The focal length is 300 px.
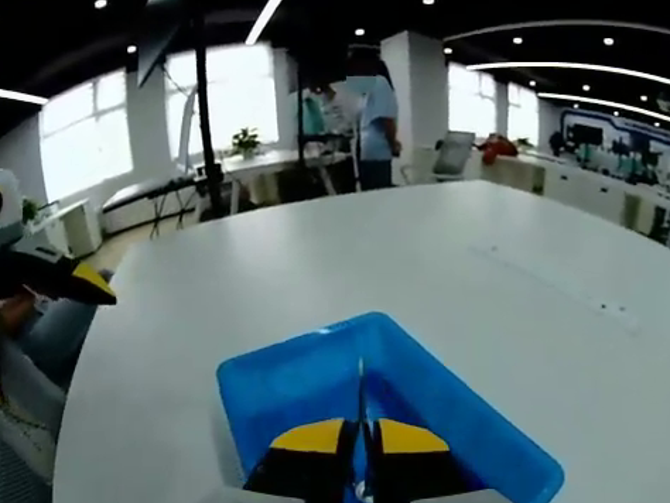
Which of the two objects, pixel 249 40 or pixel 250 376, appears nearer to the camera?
pixel 250 376

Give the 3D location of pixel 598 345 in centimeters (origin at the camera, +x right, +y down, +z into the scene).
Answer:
(26.5, 8.9, 20.2)

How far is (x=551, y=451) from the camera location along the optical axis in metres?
0.125

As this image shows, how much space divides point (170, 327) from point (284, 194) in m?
2.484

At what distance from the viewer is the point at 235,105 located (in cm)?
366.1

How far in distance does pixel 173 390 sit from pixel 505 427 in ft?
0.798

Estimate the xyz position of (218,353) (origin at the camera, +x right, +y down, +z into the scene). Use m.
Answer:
(-0.109, 0.092, 0.250)

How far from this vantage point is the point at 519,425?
151 millimetres

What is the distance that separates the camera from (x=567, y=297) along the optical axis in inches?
11.25

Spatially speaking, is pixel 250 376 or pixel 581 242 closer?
pixel 250 376

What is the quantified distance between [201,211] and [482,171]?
8.097 feet

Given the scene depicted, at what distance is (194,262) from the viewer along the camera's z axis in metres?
0.457

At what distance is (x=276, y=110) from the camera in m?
3.930

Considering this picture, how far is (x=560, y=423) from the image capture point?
0.468ft

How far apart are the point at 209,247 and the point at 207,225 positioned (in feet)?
0.555

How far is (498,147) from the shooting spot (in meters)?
2.452

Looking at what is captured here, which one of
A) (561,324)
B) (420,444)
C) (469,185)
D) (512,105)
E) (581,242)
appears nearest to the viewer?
(420,444)

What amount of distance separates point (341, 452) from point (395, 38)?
4.412m

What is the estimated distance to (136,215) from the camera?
3.607m

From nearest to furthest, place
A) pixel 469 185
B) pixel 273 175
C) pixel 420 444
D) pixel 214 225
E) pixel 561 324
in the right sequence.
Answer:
pixel 420 444 < pixel 561 324 < pixel 214 225 < pixel 469 185 < pixel 273 175

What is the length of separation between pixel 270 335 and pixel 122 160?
440.3 cm

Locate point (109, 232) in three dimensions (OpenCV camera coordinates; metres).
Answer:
(-3.314, -0.355, 3.470)

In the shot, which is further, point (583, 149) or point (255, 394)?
point (583, 149)
